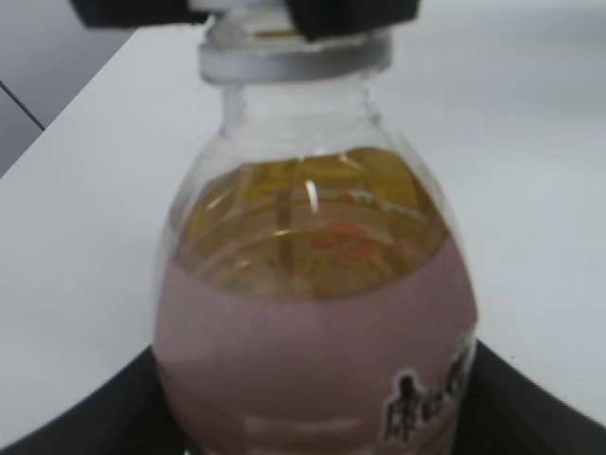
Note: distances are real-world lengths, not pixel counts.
The estimated distance from point (34, 330) to point (51, 166) is 17.5 centimeters.
Point (62, 331) appears at a camera distance of 29.7 centimeters.
Between point (34, 330) and point (469, 227), the lens is nearest to point (469, 227).
The camera is separated from point (51, 166) by 42.4 centimeters.
The distance between the lens and point (587, 29) is 33.4 centimeters.
The distance between the lens and point (67, 227) is 36.2 centimeters.
